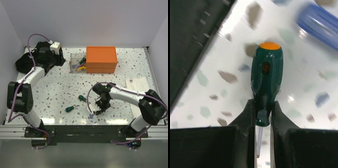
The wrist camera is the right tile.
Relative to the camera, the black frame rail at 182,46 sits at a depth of 13.7 cm.
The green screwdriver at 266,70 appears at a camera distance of 10.9 cm.
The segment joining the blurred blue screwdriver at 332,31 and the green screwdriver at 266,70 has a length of 5.6 cm.
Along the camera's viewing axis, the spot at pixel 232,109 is 17.3 cm out.
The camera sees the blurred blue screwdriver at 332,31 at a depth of 9.7 cm.
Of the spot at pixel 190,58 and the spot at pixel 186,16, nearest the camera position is the spot at pixel 186,16.
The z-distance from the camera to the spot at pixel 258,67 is 11.0 cm.
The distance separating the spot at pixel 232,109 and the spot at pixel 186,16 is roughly 10.8 cm.
